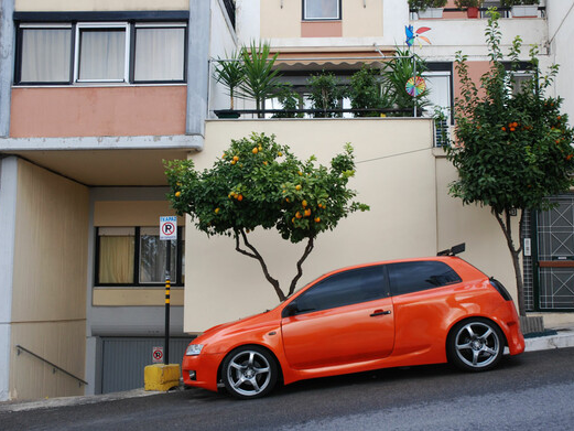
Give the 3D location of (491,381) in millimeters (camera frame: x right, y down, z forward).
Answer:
(2361, 1916, 6677)

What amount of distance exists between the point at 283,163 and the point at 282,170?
12 cm

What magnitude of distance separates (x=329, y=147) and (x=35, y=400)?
22.2 feet

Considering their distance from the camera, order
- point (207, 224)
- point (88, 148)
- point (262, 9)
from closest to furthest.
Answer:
point (207, 224), point (88, 148), point (262, 9)

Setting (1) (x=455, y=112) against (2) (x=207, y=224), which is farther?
(1) (x=455, y=112)

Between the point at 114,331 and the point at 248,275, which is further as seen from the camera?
the point at 114,331

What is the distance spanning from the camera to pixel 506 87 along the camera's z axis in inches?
417

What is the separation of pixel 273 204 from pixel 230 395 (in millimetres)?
2785

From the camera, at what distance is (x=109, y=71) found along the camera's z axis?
11414 mm

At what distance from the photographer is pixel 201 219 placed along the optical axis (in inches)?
357

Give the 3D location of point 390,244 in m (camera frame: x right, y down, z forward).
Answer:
(1.95, 0.54, 10.93)

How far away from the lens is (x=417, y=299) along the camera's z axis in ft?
23.7

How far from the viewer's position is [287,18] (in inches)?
623

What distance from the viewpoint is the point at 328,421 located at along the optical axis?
5797 millimetres

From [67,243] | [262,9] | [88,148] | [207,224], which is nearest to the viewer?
[207,224]

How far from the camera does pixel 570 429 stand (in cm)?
505

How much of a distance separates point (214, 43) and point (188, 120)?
2.15m

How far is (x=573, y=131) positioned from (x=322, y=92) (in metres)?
4.98

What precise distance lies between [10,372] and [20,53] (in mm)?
6009

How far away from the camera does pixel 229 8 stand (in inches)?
573

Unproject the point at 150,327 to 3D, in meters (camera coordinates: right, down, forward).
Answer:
(-3.22, 2.65, 13.86)

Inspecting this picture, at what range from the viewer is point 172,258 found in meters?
14.3

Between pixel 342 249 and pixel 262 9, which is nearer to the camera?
pixel 342 249
